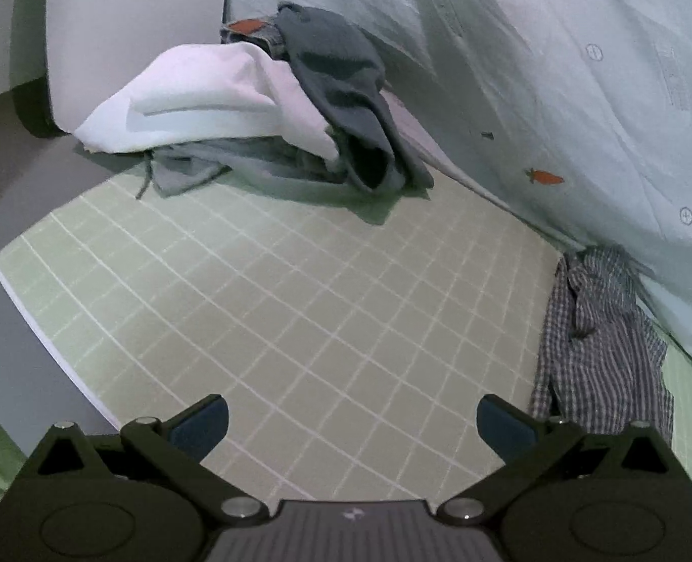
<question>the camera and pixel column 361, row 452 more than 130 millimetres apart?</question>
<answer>Yes.</answer>
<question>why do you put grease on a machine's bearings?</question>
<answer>Grease cuts friction and wear between the moving parts.</answer>
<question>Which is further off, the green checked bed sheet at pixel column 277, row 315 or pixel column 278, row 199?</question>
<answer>Pixel column 278, row 199.</answer>
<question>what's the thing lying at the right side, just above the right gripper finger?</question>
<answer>It's a crumpled piece of dark checked fabric, probably a shirt.</answer>
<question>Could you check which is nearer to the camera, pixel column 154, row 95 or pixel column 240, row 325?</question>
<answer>Pixel column 240, row 325.</answer>
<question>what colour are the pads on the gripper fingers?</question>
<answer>The finger pads are dark blue.</answer>
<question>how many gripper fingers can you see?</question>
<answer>There are two gripper fingers in view.</answer>
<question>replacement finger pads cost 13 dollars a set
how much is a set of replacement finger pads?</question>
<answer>13 dollars</answer>
